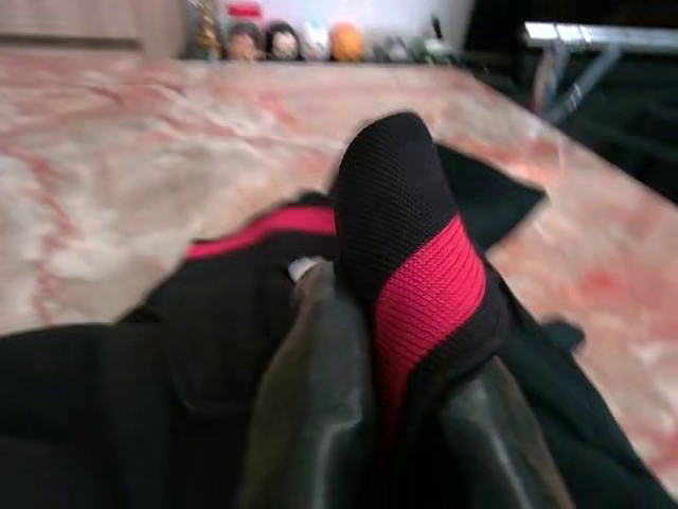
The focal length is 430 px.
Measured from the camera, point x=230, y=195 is 35.9 centimetres away.
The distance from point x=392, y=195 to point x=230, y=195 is 31.1 centimetres.
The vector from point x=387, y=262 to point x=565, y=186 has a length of 45.1 centimetres.
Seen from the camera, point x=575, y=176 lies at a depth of 47.0 centimetres.
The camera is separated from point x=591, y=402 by 21.6 centimetres.
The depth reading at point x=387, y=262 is 6.5 centimetres.
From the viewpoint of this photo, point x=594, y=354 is 25.4 centimetres away.
